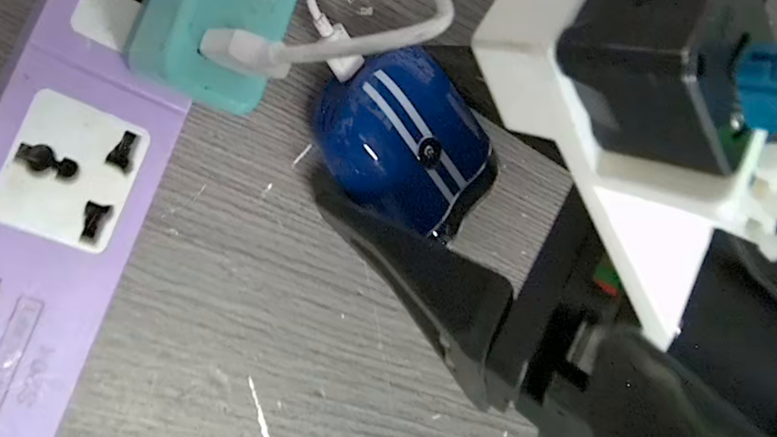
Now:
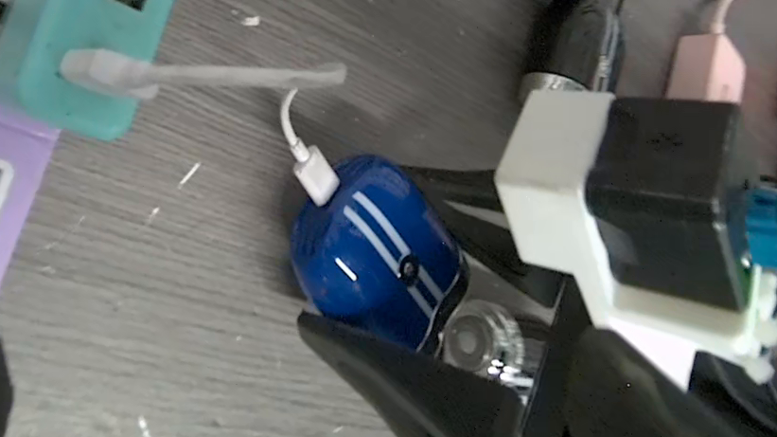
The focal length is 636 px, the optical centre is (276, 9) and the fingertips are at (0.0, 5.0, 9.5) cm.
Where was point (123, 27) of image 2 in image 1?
[257, 10]
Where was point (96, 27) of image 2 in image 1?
[232, 10]
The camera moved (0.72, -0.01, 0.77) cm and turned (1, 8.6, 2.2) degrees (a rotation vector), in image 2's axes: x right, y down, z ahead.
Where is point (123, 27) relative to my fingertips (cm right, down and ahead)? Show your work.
Same point in image 1: (257, 10)
Lens distortion: small
Corrected for the turn = (257, 10) rotated by (-1, -8.6, -2.2) degrees = (161, 24)
Parallax in x = 161 - 123 = 38 px
Pixels from centre = 161 - 276 = -115 px
Depth = (focal length * move right - pixels from centre * move ahead) / parallax = (636 * 0.72 - (-115) * 0.77) / 38 = (457.92 - (-88.55)) / 38 = 546.47 / 38 = 14.4 cm
Right of the camera = (x - centre x) * depth / focal length = (123 - 276) * 14.4 / 636 = -3.5 cm
Down from the camera = (y - centre y) * depth / focal length = (27 - 9) * 14.4 / 636 = 0.4 cm
Offset = (right, down, depth) - fingertips = (-3.5, 0.4, 14.4) - (0.0, 5.0, 9.5) = (-3.5, -4.6, 4.9) cm
If I closed now, would that point be between the fingertips? no
